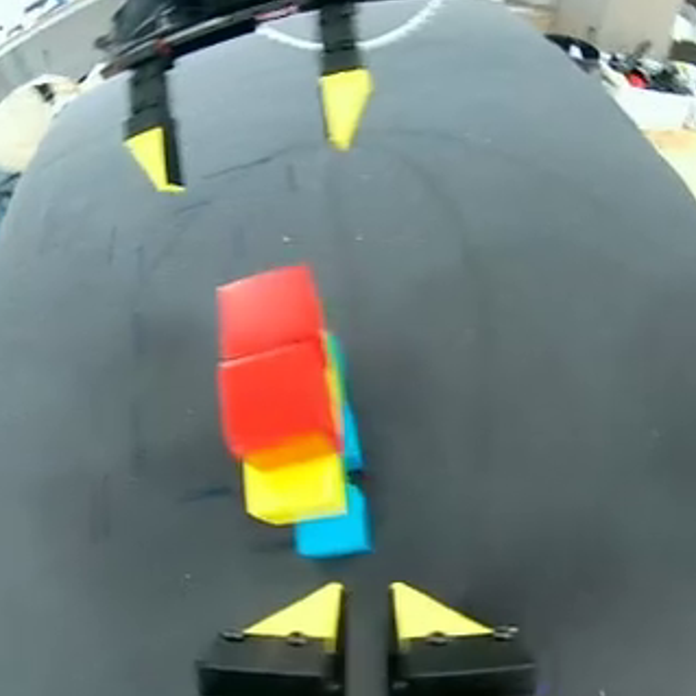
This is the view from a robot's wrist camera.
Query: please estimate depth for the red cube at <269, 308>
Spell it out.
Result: fourteen centimetres
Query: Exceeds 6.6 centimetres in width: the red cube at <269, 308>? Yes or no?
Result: no
